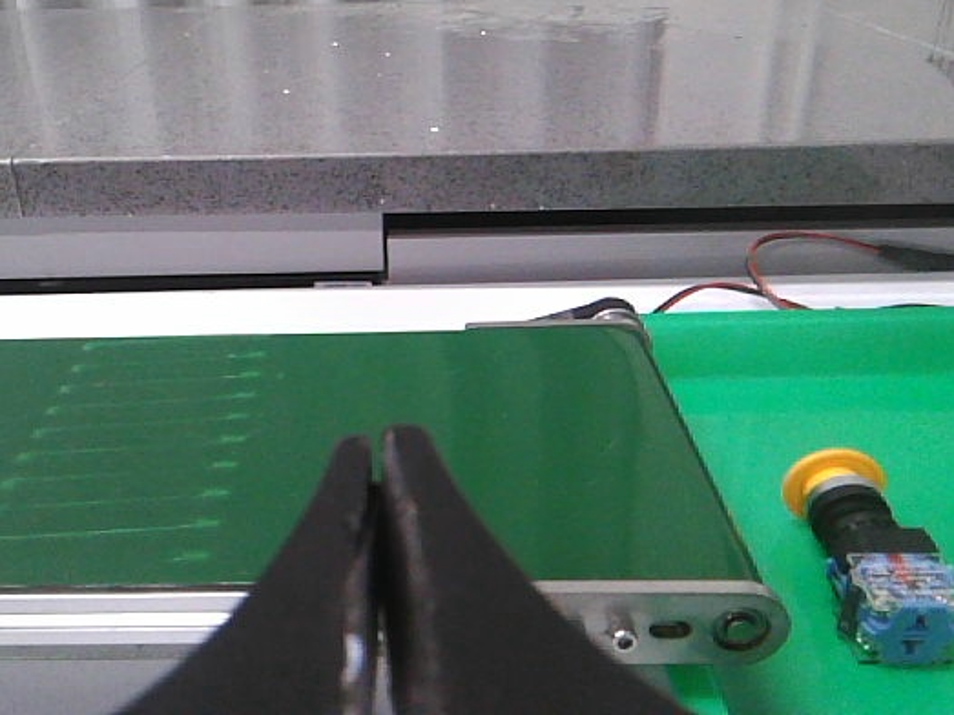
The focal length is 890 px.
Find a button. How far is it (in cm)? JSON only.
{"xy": [871, 540], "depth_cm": 28.6}
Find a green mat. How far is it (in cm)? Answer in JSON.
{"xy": [834, 387], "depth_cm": 40.2}
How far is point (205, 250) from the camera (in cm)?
53.7
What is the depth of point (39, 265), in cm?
54.3
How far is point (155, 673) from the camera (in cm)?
24.1
